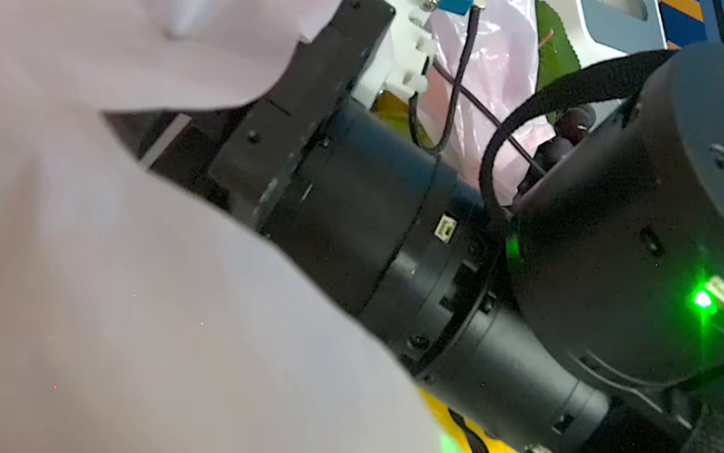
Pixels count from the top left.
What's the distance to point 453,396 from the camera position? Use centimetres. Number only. 15.2
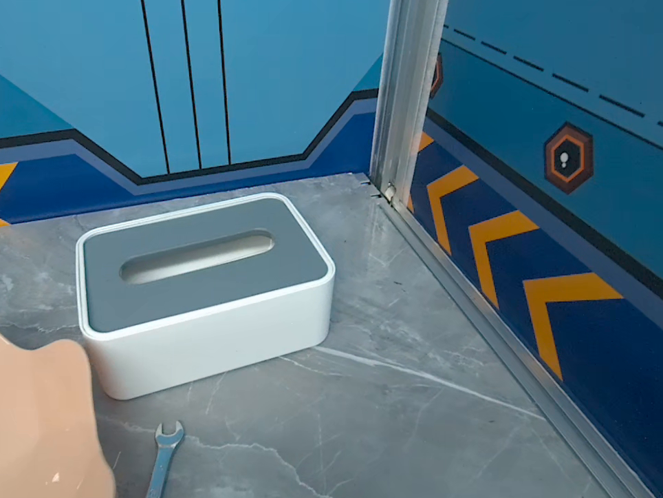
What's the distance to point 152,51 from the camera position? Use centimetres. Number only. 44.8
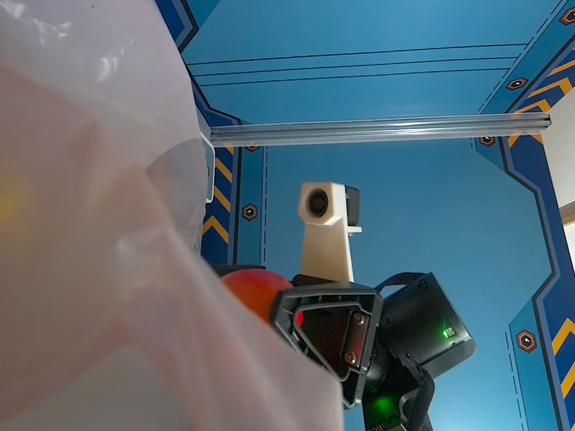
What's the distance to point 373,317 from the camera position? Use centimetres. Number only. 20.4
